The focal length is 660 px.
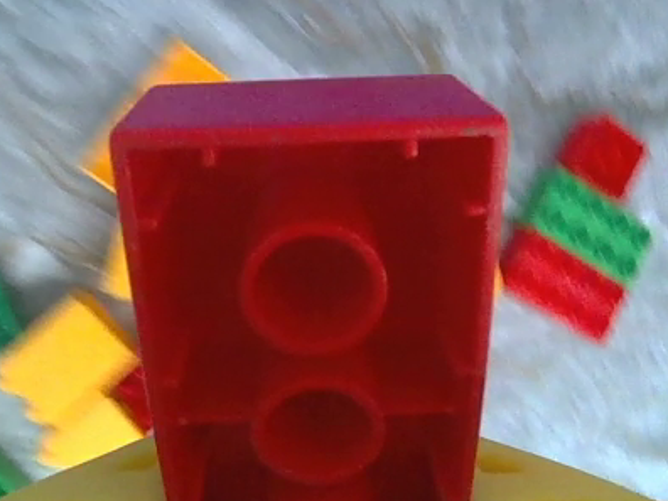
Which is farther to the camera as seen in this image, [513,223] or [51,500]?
[513,223]

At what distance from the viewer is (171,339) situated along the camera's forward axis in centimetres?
6.5

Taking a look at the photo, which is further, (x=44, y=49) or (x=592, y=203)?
(x=592, y=203)

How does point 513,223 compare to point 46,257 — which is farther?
point 513,223

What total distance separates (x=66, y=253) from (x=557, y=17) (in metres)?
0.261

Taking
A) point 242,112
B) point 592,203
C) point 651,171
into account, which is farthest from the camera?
point 651,171

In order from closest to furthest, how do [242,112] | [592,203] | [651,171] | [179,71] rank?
[242,112]
[179,71]
[592,203]
[651,171]

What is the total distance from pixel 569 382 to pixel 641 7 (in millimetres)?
199

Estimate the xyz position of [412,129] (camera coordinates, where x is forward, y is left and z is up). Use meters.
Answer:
(0.057, -0.007, 0.010)

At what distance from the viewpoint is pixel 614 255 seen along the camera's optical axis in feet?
1.072

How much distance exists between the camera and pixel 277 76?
11.47 inches

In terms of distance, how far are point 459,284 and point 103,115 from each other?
0.240m

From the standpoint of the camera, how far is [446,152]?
64 mm

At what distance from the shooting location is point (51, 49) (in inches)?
10.34

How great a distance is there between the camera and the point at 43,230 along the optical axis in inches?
10.50

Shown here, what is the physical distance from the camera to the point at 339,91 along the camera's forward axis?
2.68 inches

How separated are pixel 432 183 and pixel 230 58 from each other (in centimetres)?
23.8

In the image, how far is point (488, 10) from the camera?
32.1 cm

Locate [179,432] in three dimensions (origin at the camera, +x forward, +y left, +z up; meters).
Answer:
(0.065, 0.015, -0.018)

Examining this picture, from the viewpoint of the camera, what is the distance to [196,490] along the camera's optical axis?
0.227ft

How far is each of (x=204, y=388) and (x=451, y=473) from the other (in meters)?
0.027

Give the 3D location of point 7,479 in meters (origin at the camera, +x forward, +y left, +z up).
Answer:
(0.253, 0.127, -0.089)

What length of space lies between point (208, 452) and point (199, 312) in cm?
1.5
